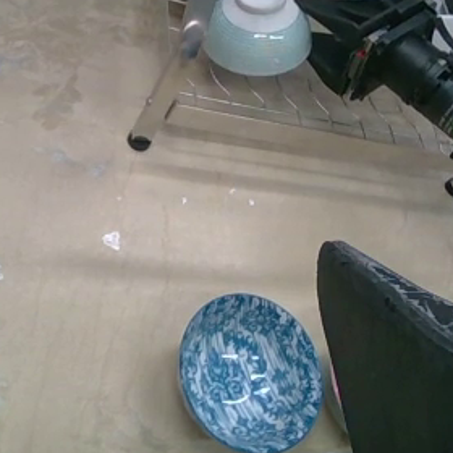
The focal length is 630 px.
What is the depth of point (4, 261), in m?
0.51
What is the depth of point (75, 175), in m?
0.57
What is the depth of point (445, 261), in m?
0.67
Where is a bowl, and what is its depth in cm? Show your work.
Position in the image: (248, 361)
Edge pixels: (180, 374), (321, 374)
Size in the image = 321 - 180 = 141 px
True size ≈ 11.0 cm
Depth = focal length * true size / size in the image = 630 * 11.0 / 141 = 49.1 cm
